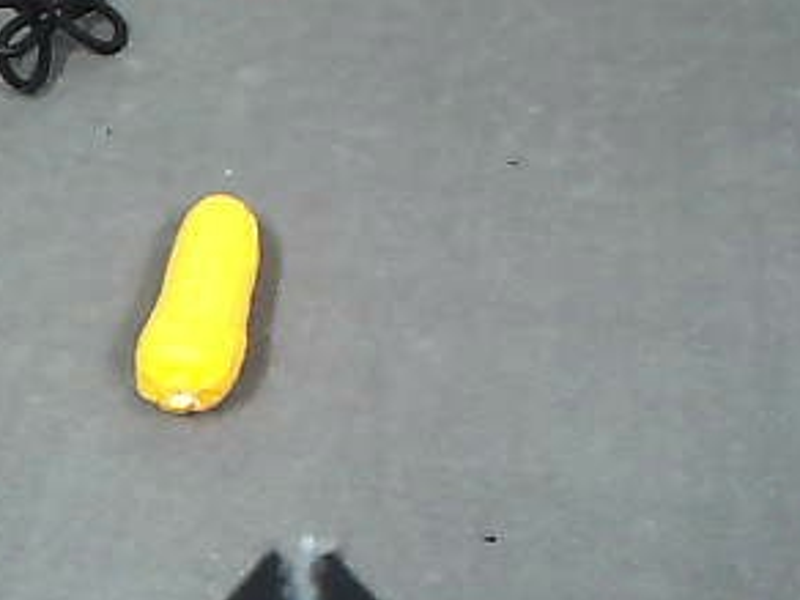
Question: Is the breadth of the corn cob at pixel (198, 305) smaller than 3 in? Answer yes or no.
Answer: yes

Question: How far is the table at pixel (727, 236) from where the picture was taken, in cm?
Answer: about 62.2 cm

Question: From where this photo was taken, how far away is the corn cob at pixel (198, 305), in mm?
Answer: about 539 mm

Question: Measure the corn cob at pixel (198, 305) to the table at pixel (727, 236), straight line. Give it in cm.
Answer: about 27.4 cm

